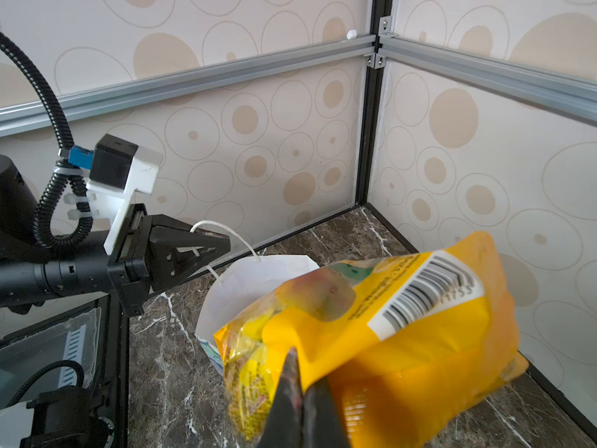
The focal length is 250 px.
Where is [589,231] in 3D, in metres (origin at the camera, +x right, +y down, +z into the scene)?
(0.418, 0.010, 0.351)

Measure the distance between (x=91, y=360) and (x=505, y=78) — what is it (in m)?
0.903

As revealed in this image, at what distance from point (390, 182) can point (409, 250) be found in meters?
0.186

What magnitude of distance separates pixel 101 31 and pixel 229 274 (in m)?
0.392

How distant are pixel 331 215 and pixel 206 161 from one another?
456mm

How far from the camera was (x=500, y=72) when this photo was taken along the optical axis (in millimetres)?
353

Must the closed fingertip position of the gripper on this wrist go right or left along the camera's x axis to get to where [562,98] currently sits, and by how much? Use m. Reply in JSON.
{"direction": "right", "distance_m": 0.328}

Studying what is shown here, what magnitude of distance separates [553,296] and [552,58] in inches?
13.95

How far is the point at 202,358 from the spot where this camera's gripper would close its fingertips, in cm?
53.3

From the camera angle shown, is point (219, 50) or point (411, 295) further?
point (219, 50)

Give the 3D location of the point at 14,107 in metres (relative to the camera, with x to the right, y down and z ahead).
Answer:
(-0.425, -0.163, 0.382)

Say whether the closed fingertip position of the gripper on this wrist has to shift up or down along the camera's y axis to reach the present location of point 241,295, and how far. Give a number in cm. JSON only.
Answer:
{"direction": "down", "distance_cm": 4.8}

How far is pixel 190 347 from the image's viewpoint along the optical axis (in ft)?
1.819

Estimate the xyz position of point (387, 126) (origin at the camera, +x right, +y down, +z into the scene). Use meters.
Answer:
(0.233, -0.239, 0.647)

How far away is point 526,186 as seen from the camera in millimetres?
403

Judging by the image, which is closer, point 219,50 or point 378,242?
point 219,50

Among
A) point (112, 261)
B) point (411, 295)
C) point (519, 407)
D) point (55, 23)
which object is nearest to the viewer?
point (411, 295)

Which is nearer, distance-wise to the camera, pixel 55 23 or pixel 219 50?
pixel 55 23

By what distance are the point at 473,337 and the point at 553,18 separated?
44.9 cm

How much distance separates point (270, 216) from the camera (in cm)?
75.1

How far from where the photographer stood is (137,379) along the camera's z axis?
52.2cm

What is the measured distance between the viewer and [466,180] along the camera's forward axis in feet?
1.628

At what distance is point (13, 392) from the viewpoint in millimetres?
527

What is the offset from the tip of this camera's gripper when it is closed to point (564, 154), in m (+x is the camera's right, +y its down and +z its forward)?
(0.375, -0.143, 0.250)

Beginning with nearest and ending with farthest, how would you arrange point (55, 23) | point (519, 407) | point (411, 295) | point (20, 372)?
point (411, 295) < point (55, 23) < point (519, 407) < point (20, 372)

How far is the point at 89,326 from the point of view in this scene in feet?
1.979

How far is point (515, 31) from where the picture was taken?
0.346 meters
